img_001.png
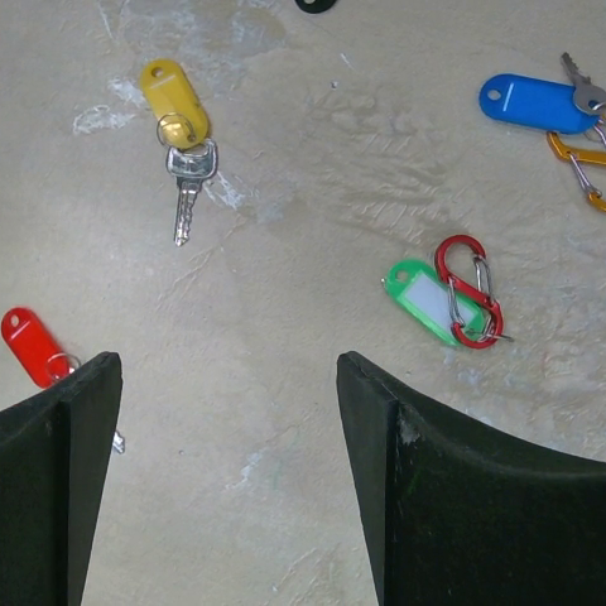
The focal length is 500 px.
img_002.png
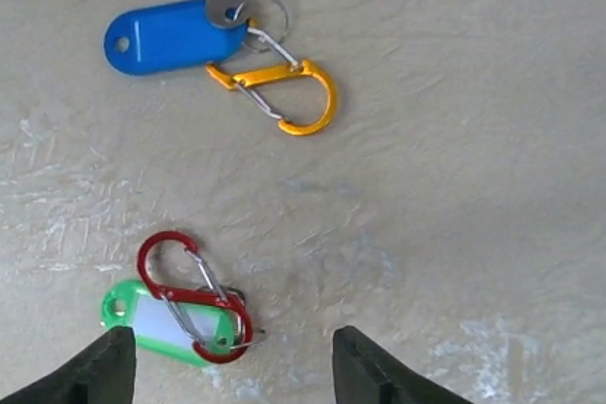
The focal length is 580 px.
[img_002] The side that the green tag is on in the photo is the left.
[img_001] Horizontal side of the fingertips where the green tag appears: right
